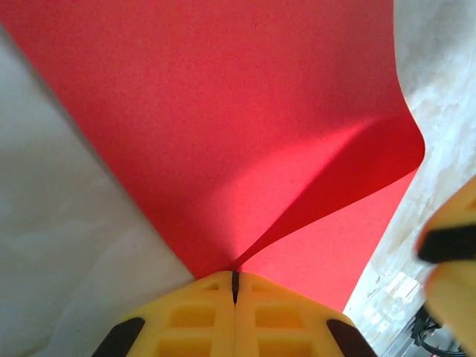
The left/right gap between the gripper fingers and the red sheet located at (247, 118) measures 0.3 centimeters right.
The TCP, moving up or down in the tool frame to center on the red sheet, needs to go 5.4 centimeters up.
